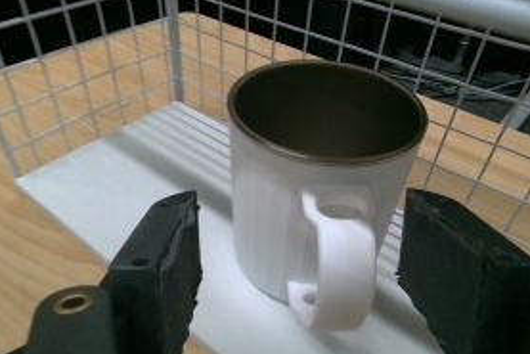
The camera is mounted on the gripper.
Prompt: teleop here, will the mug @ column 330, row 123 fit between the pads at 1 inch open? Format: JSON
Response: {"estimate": false}

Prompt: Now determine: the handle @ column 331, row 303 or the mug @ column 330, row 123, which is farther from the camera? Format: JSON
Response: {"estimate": "mug"}

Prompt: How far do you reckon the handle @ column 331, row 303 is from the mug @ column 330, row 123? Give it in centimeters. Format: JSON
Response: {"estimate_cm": 11.8}

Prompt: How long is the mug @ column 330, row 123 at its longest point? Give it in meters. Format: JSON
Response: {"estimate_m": 0.127}

